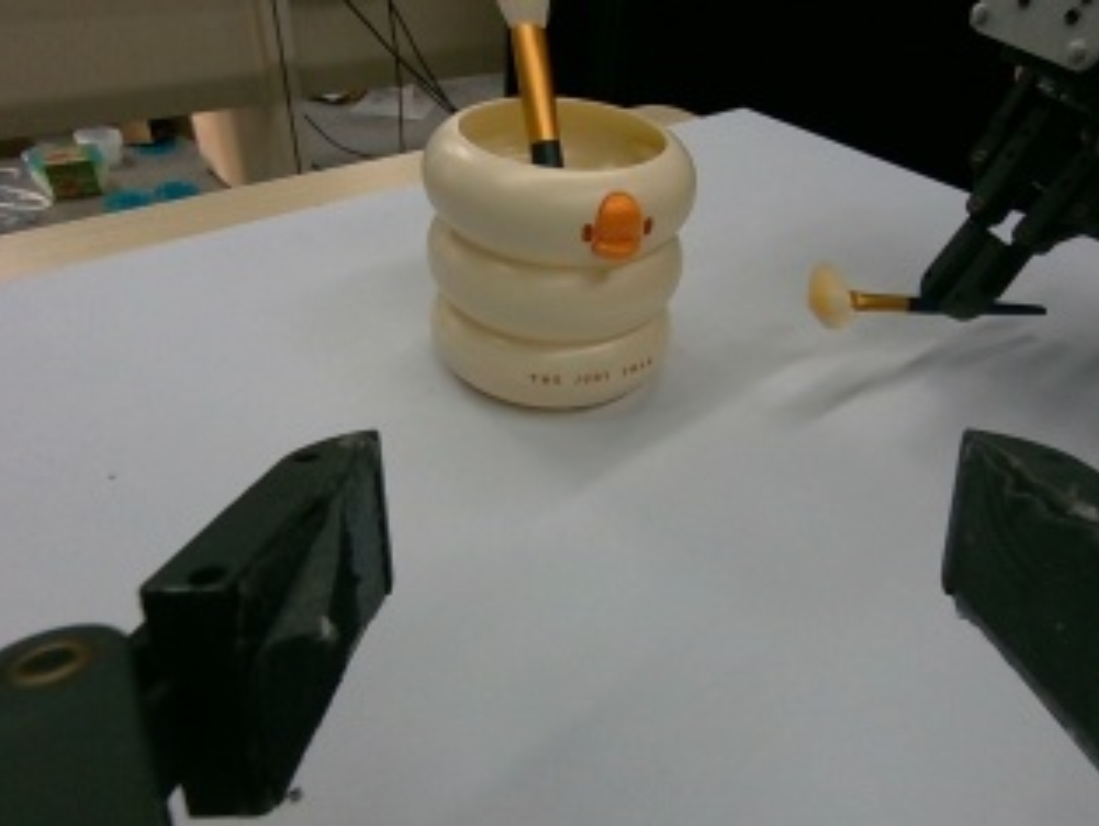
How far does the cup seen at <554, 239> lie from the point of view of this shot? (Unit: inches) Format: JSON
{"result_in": 10.1}

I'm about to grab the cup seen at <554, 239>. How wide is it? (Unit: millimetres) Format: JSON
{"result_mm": 97}

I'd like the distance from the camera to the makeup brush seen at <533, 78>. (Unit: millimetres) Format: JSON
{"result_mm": 300}

